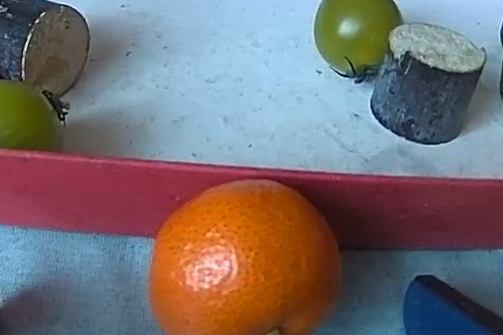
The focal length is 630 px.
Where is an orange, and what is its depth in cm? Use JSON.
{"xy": [245, 272], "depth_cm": 12.3}
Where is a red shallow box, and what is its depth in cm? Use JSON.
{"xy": [207, 82], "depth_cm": 22.8}
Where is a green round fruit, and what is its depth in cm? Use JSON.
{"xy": [357, 17], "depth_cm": 21.8}
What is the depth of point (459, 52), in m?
0.201
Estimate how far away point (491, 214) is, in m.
0.155
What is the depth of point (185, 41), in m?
0.247
